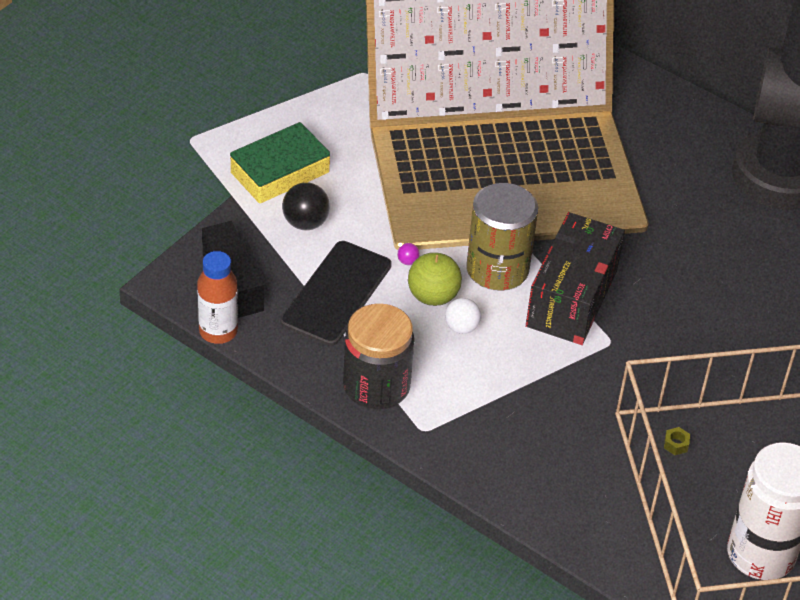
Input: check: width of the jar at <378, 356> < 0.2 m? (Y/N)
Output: Y
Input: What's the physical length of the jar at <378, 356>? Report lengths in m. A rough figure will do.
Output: 0.1 m
